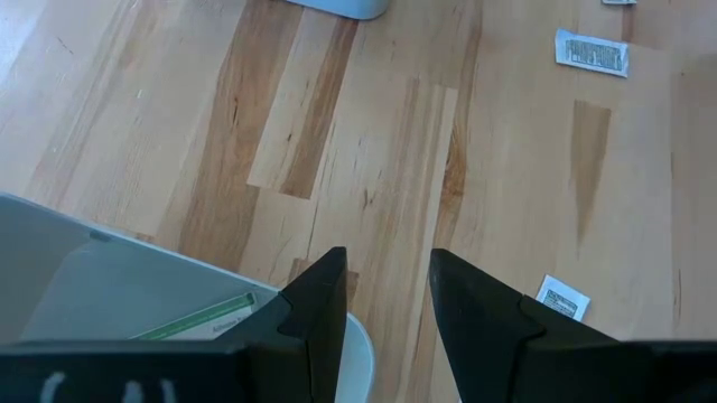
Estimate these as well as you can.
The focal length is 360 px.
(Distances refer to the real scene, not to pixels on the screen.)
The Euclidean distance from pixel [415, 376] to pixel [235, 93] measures 9 inches.
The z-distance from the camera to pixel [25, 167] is 9 inches.
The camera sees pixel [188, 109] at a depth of 10 inches.
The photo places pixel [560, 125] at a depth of 11 inches.
